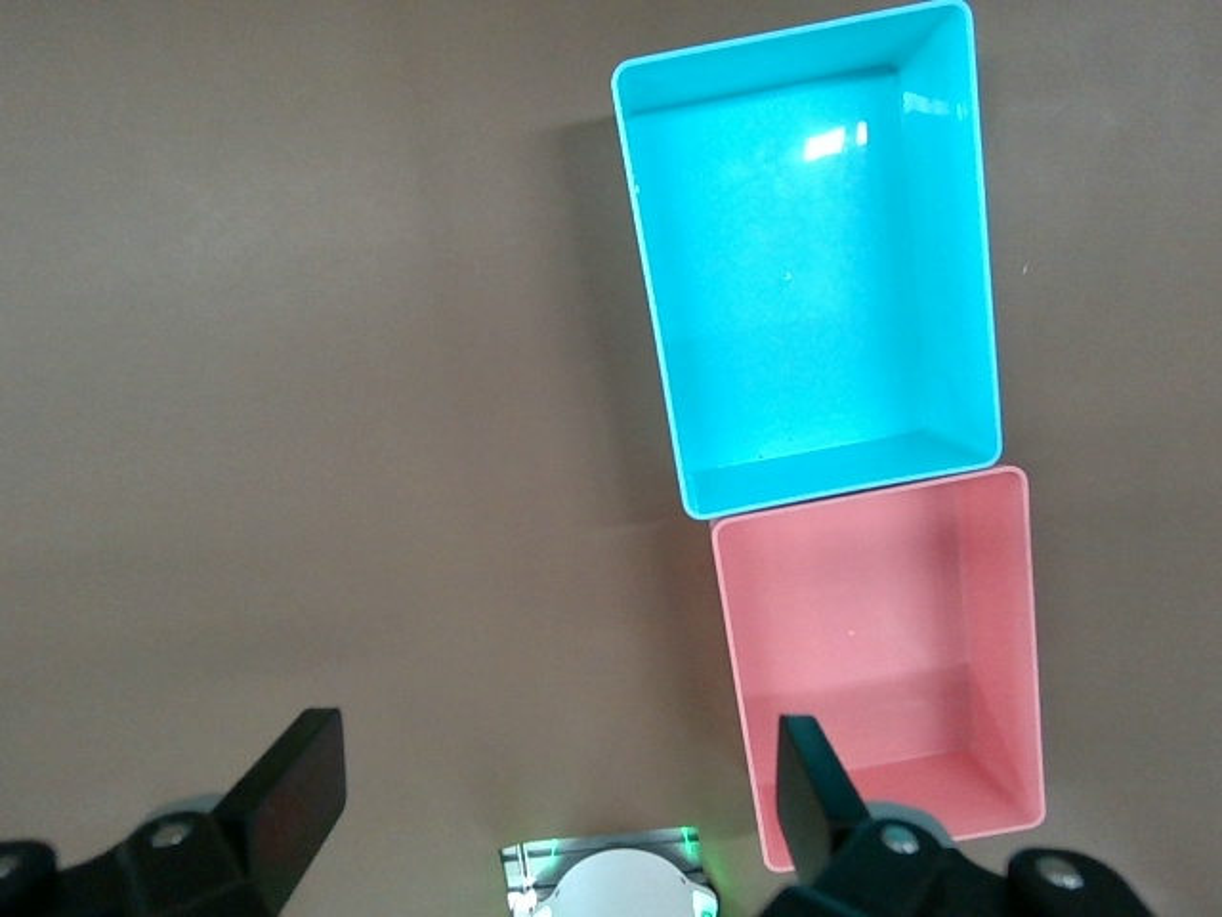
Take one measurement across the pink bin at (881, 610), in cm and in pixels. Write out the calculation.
True span ≈ 25.5 cm
Opposite edges: (737, 693), (1032, 646)
Span in the image = √((1032 - 737)² + (693 - 646)²) = 299 px
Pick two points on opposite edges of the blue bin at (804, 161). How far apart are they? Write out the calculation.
True span ≈ 25.3 cm
Opposite edges: (648, 290), (985, 232)
Span in the image = √((985 - 648)² + (290 - 232)²) = 342 px
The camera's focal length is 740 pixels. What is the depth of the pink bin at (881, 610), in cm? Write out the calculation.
Distance from the camera = focal length · true span / span in the image = 740 · 25.5 / 299 = 63.1 cm
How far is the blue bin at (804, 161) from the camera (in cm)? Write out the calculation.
Distance from the camera = focal length · true span / span in the image = 740 · 25.3 / 342 = 54.7 cm
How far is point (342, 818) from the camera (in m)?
0.716
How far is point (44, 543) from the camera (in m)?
0.648
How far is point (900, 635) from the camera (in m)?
0.687
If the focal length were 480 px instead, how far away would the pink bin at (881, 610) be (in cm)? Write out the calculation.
Distance from the camera = focal length · true span / span in the image = 480 · 25.5 / 299 = 40.9 cm
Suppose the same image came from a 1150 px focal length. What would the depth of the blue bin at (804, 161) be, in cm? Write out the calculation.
Distance from the camera = focal length · true span / span in the image = 1150 · 25.3 / 342 = 85.1 cm
